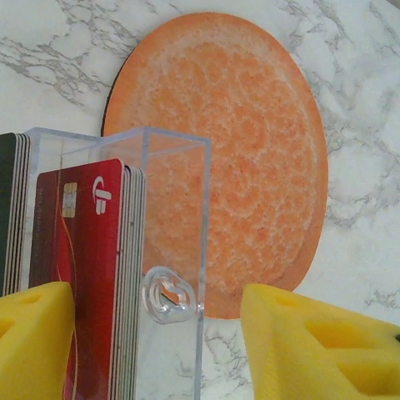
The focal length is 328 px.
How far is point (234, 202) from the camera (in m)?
0.23
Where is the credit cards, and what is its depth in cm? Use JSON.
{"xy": [89, 267], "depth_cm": 9.6}
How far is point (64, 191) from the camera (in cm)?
10.9
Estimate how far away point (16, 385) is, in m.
0.06
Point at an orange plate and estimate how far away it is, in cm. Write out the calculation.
Position in the image: (222, 158)
Opposite edges: (158, 27), (303, 277)
Size in the image = sqrt((303 - 158)^2 + (277 - 27)^2) = 289 px
Actual size: about 21.9 cm
Distance from the camera = focal length * actual size / size in the image = 328 * 21.9 / 289 = 24.9 cm
